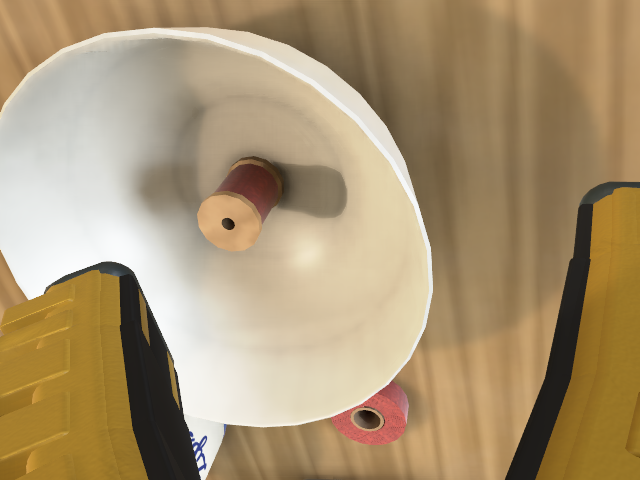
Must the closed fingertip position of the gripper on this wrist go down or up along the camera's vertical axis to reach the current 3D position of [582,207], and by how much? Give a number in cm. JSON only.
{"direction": "up", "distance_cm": 1.9}

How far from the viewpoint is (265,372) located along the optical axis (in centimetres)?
32.6

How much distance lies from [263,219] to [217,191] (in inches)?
1.04

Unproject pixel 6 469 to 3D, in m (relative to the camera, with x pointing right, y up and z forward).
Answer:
(-0.041, -0.030, 0.079)

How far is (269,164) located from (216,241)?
5.1 centimetres

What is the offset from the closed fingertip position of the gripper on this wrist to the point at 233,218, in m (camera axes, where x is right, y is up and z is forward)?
(-0.049, 0.024, 0.168)

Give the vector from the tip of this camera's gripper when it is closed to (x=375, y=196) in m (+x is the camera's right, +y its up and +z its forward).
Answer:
(0.020, 0.035, 0.172)

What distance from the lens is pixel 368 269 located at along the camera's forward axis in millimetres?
308

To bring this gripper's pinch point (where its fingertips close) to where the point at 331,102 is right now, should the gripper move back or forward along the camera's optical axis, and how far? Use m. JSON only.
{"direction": "forward", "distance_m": 0.086}

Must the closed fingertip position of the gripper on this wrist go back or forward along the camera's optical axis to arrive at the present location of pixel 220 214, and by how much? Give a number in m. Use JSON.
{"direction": "forward", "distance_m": 0.168}

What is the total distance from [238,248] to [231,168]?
4.9 cm

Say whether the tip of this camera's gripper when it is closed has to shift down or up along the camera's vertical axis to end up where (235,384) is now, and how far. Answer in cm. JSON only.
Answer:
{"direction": "down", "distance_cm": 6.5}

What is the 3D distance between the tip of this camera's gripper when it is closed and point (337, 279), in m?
0.207

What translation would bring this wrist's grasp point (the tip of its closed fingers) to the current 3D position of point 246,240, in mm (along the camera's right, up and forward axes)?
(-43, 13, 173)

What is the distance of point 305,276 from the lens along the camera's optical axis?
33.7cm

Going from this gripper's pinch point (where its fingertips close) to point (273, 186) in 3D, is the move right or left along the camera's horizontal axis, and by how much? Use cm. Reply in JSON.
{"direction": "left", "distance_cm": 3.1}

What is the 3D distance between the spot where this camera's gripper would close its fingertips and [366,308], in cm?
19.4

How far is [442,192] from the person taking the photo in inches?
12.06

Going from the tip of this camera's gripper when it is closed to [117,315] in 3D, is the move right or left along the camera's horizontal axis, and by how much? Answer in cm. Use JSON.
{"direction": "left", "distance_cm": 4.3}

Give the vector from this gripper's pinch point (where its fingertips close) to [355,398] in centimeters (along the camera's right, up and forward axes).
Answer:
(1.0, -6.2, 16.3)
